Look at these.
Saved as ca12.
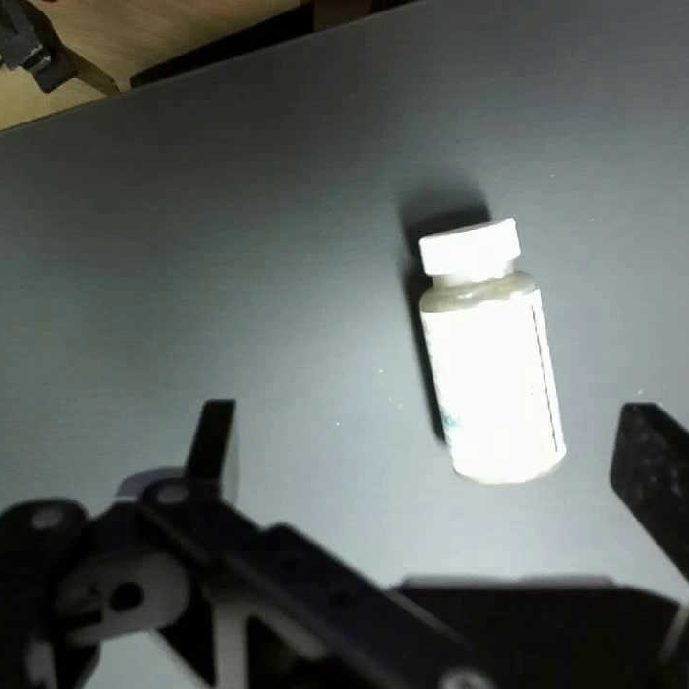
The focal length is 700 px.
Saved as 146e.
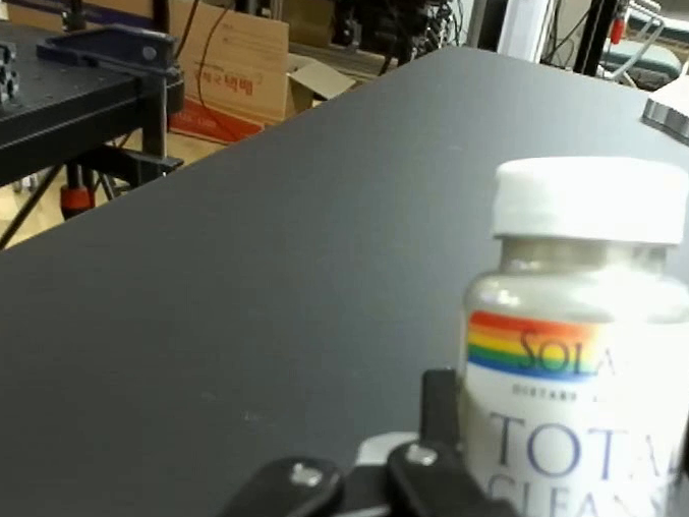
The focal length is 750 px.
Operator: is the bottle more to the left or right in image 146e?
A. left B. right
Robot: B.
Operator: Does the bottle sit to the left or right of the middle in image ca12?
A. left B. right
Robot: B.
